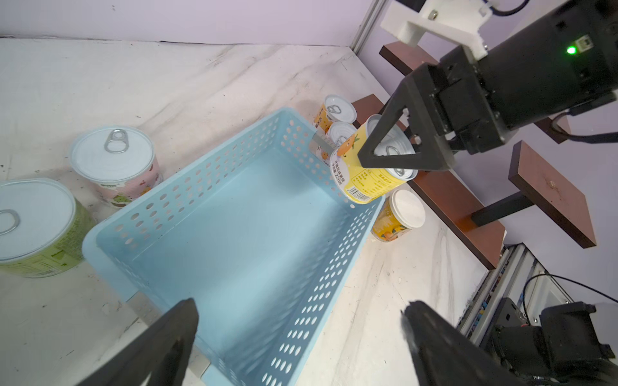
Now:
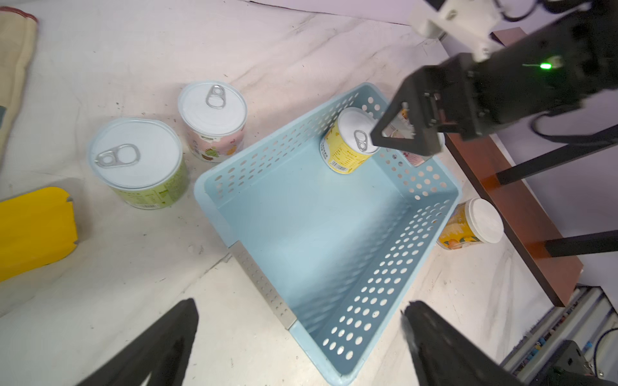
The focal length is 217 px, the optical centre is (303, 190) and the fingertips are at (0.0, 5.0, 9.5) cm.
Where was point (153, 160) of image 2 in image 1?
[38, 222]
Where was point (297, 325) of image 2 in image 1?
[211, 371]
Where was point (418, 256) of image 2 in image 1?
[346, 264]
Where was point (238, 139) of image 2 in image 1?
[150, 179]
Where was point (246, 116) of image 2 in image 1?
[155, 155]
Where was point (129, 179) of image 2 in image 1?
[7, 249]
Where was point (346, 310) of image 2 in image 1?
[286, 336]
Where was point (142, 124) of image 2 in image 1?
[22, 185]
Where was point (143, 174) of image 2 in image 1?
[26, 240]
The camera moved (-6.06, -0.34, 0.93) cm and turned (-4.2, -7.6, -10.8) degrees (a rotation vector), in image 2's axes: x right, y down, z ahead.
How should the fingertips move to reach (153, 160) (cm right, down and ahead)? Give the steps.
Match in image 1: (38, 222)
Lens distortion: small
Corrected for the turn = (38, 222) rotated by (4.2, 7.6, 10.8) degrees = (100, 162)
Parallax in x = 100 − 153 = -53 px
Pixels from centre = 100 − 303 = -203 px
Depth = (focal length × move right − pixels from centre × move ahead) / parallax = (217 × (-6.06) − (-203) × 0.93) / (-53) = (-1315.02 − (-188.79)) / (-53) = -1126.23 / (-53) = 21.2 cm
Right of the camera ≈ -14.7 cm
Down from the camera ≈ -2.7 cm
Offset = (right, down, depth) − fingertips = (-14.7, -2.7, 21.2) − (0.0, 5.0, 9.5) = (-14.7, -7.7, 11.7) cm
Between the fingers? no
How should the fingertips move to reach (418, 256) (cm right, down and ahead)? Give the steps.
Match in image 1: (346, 264)
Lens distortion: small
Corrected for the turn = (346, 264) rotated by (4.2, 7.6, 10.8) degrees = (362, 258)
Parallax in x = 362 − 418 = -56 px
Pixels from centre = 362 − 303 = 59 px
Depth = (focal length × move right − pixels from centre × move ahead) / parallax = (217 × (-6.06) − 59 × 0.93) / (-56) = (-1315.02 − 54.87) / (-56) = -1369.89 / (-56) = 24.5 cm
Right of the camera ≈ 13.0 cm
Down from the camera ≈ 7.0 cm
Offset = (right, down, depth) − fingertips = (13.0, 7.0, 24.5) − (0.0, 5.0, 9.5) = (13.0, 2.0, 15.0) cm
Between the fingers? no
